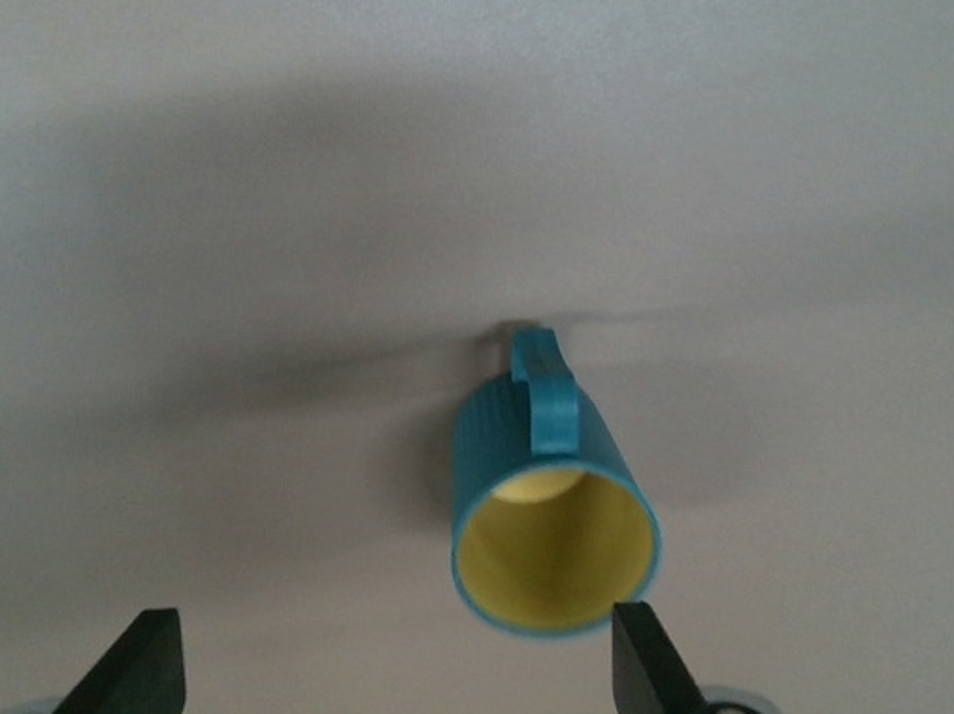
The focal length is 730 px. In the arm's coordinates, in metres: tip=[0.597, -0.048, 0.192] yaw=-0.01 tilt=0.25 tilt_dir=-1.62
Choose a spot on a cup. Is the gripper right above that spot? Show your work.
Cup: pixel (555, 526)
Going straight down, the gripper lands at: (425, 329)
Offset right in the picture ~ 0.061 m
Offset up in the picture ~ -0.092 m
Picture right, in the arm's axes = (cos(yaw), sin(yaw)) = (cos(-0.01), sin(-0.01)) = (1.000, -0.010)
Picture up, in the arm's axes = (-sin(yaw), cos(yaw)) = (0.010, 1.000)
Move = offset right * picture right + offset up * picture up = 0.061 * (1.000, -0.010) + (-0.092) * (0.010, 1.000) = (0.060, -0.093) m
New position = tip + move = (0.597, -0.048) + (0.060, -0.093) = (0.657, -0.141) m
Length of the move = sqrt(0.060**2 + (-0.093)**2) = 0.111 m
Lined up (within 0.02 m)? 0.111 >= 0.02, so no
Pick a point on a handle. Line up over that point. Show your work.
Handle: pixel (540, 366)
Going straight down, the gripper lands at: (425, 329)
Offset right in the picture ~ 0.047 m
Offset up in the picture ~ 0.002 m
Picture right, in the arm's axes = (cos(yaw), sin(yaw)) = (cos(-0.01), sin(-0.01)) = (1.000, -0.010)
Picture up, in the arm's axes = (-sin(yaw), cos(yaw)) = (0.010, 1.000)
Move = offset right * picture right + offset up * picture up = 0.047 * (1.000, -0.010) + 0.002 * (0.010, 1.000) = (0.047, 0.002) m
New position = tip + move = (0.597, -0.048) + (0.047, 0.002) = (0.644, -0.046) m
Length of the move = sqrt(0.047**2 + 0.002**2) = 0.047 m
Lined up before moving (within 0.02 m)? 0.047 >= 0.02, so no
